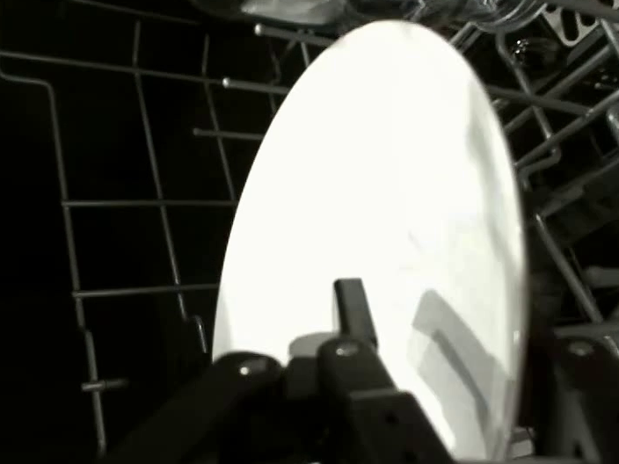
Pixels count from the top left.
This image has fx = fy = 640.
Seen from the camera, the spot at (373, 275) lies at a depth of 21.3 cm.
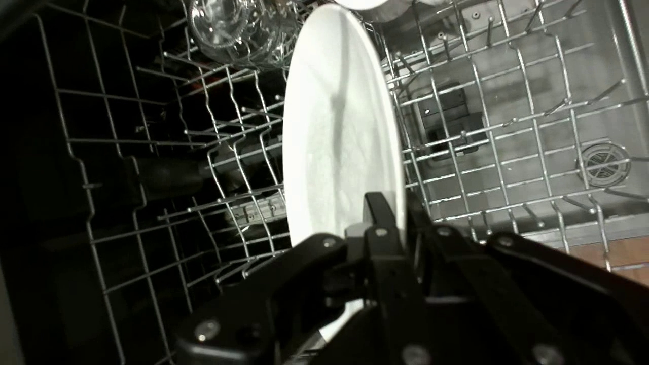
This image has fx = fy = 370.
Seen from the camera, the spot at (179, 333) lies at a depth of 8.3 cm.
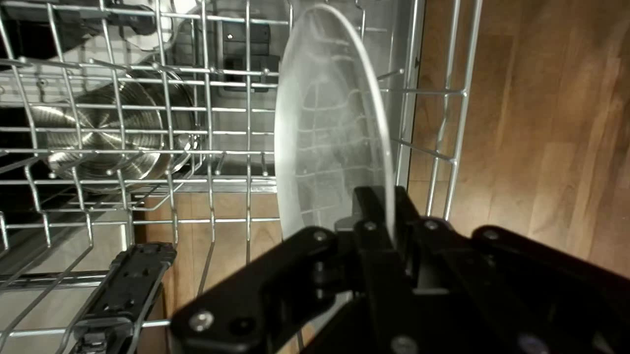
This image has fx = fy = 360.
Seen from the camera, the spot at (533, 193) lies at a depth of 115.2 cm.
